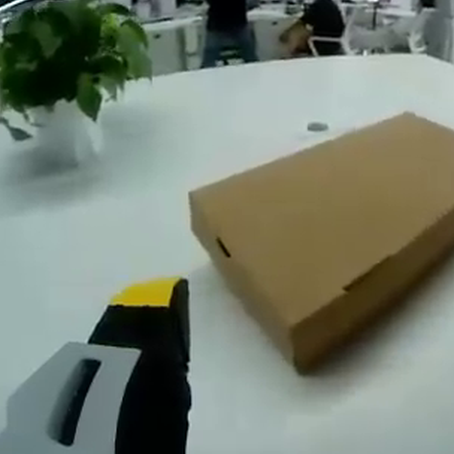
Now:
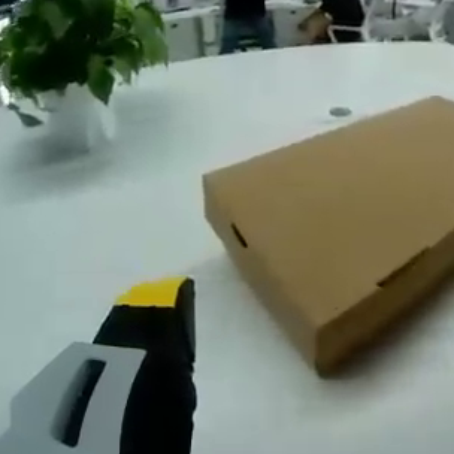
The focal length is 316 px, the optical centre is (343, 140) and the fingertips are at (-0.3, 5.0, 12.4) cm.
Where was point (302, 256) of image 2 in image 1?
[279, 265]
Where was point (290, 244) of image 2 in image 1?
[269, 254]
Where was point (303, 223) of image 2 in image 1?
[281, 235]
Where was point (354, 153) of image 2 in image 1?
[331, 168]
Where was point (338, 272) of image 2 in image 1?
[314, 279]
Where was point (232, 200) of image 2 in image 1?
[217, 216]
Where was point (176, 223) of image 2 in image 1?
[163, 236]
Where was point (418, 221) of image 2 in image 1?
[386, 230]
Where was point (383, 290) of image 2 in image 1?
[348, 294]
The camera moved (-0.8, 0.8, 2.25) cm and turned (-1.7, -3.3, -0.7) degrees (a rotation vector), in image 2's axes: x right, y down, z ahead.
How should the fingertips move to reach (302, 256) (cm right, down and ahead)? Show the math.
Same point in image 1: (279, 265)
Lens distortion: too large to triangulate
Depth ~ 16.5 cm
Right of the camera ~ -2.2 cm
Down from the camera ~ 6.4 cm
From the fingertips = (right, down, depth) - fingertips = (-2.2, 6.4, 16.5) - (-0.3, 5.0, 12.4) = (-1.9, 1.4, 4.1) cm
Between the fingers? no
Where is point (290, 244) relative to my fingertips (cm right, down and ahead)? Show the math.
Same point in image 1: (269, 254)
Lens distortion: small
With the camera's turn undone = (269, 254) rotated by (1.7, 3.3, 0.7) degrees = (287, 241)
Shift in x = 287 - 290 = -3 px, too small to triangulate
Depth ~ 17.2 cm
Right of the camera ~ -3.0 cm
Down from the camera ~ 5.9 cm
From the fingertips = (right, down, depth) - fingertips = (-3.0, 5.9, 17.2) - (-0.3, 5.0, 12.4) = (-2.7, 0.9, 4.8) cm
Between the fingers? no
